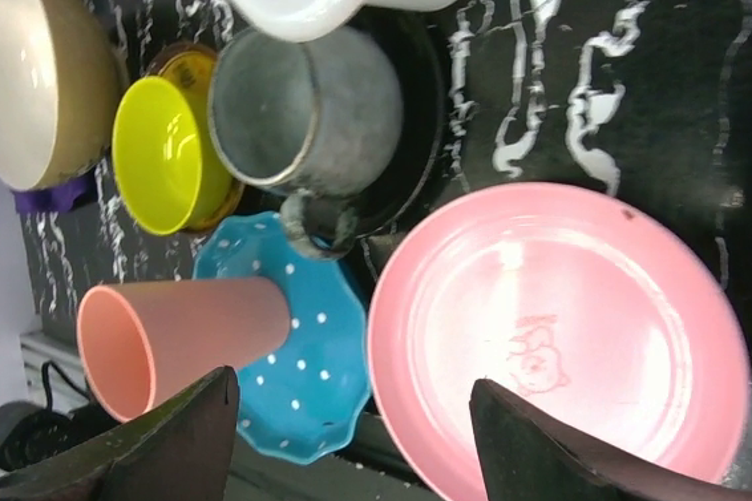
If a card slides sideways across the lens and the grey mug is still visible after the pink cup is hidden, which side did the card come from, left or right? Left
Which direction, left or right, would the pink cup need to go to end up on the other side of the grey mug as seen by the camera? Right
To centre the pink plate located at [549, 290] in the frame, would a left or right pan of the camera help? Right
